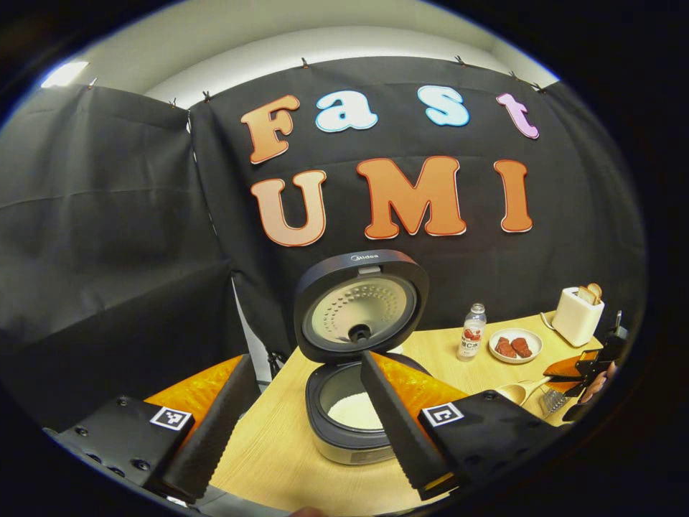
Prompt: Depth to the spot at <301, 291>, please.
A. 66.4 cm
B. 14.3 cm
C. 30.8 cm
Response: C.

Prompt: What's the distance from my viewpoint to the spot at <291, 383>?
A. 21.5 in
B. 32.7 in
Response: A.

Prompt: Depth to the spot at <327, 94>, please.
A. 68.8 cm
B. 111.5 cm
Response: A.

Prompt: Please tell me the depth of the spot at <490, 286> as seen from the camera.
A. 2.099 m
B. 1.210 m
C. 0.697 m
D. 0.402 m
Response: C.

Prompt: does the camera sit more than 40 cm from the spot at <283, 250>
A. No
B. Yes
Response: B.

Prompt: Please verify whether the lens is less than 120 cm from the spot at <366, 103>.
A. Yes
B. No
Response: A.

